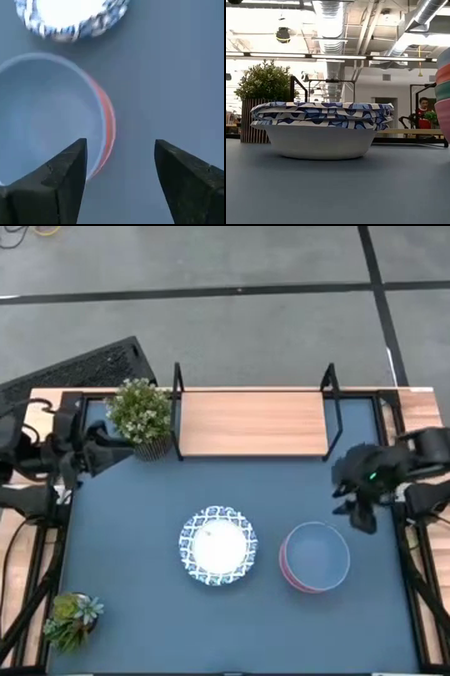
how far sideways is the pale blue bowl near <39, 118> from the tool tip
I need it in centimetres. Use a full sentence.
The left/right displacement of the pale blue bowl near <39, 118> relative to the tool tip is 10.1 centimetres left.
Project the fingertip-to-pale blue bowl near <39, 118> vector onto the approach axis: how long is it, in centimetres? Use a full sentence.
In the gripper's forward direction, the gap from the tips to the pale blue bowl near <39, 118> measures 18.0 centimetres.
